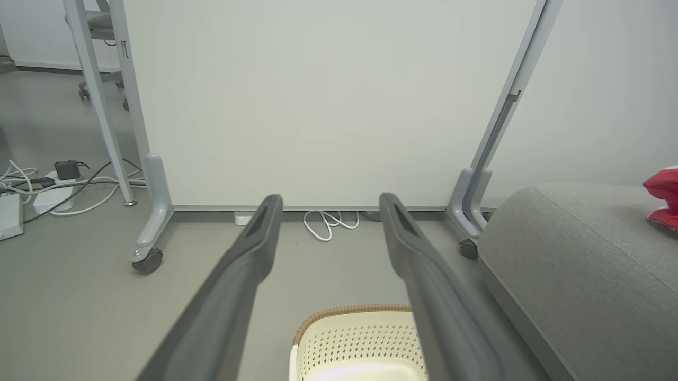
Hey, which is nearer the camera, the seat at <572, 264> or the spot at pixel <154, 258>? The seat at <572, 264>
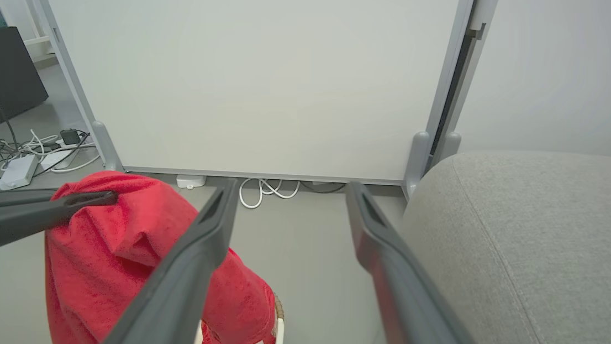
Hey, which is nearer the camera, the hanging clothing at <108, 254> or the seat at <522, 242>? The hanging clothing
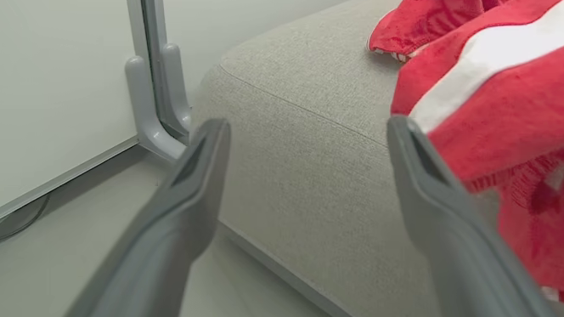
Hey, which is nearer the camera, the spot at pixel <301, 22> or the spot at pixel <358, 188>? The spot at pixel <358, 188>
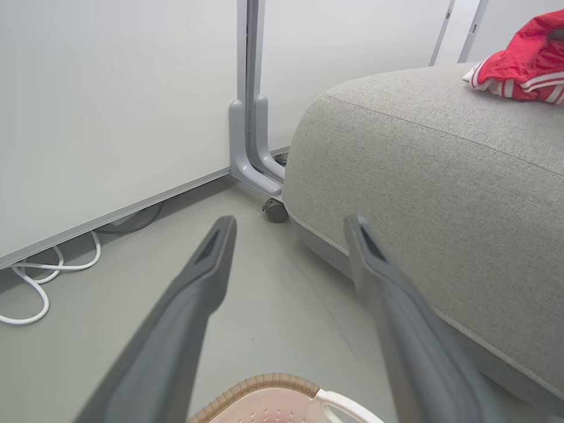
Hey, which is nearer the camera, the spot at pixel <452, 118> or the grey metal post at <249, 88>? The spot at pixel <452, 118>
